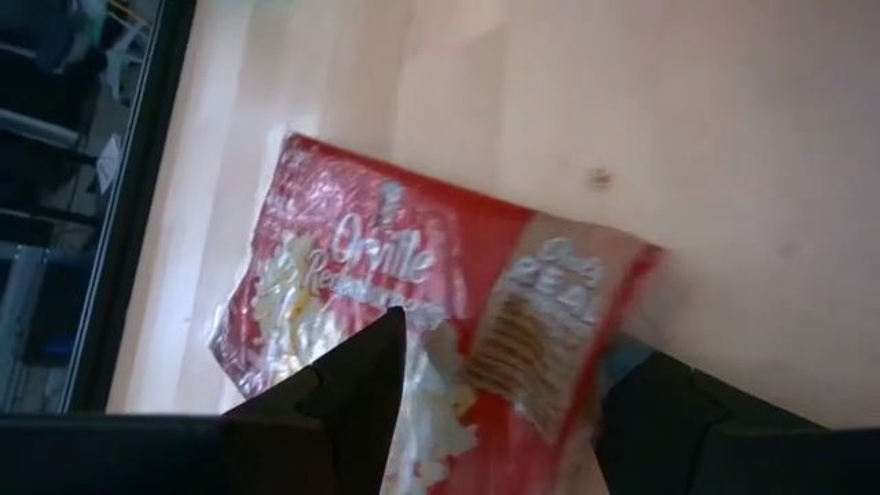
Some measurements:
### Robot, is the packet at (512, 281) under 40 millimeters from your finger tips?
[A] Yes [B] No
[A] Yes

